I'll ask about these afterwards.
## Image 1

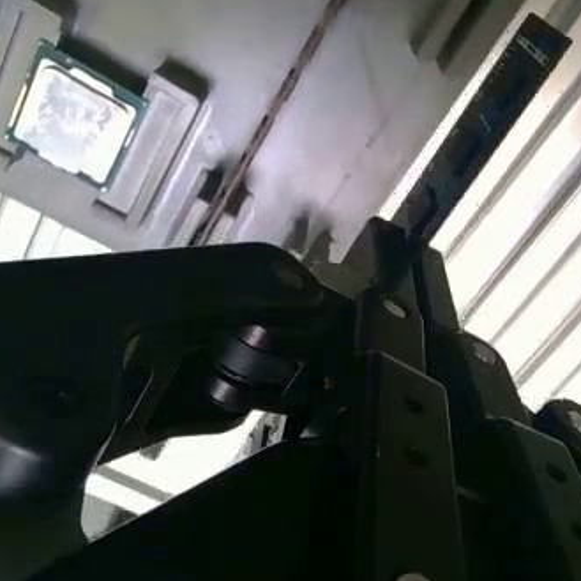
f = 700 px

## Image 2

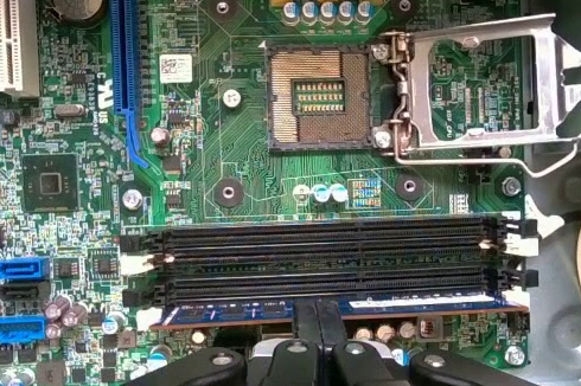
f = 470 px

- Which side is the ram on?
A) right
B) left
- A
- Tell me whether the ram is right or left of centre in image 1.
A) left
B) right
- B
